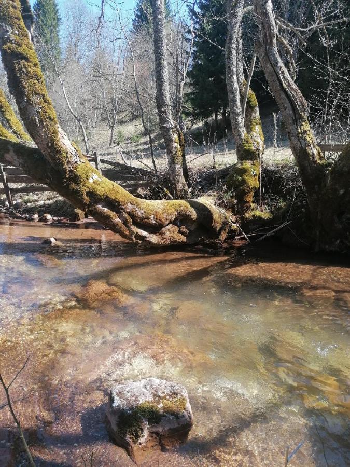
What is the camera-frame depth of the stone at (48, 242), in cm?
840.6
